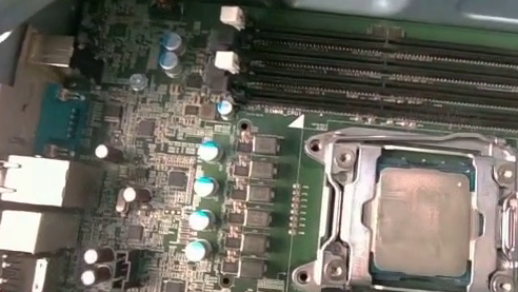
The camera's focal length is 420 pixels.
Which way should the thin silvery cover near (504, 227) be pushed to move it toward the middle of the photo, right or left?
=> Left
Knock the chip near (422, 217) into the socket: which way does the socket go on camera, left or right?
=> Left
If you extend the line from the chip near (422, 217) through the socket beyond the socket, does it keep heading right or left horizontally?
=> Left
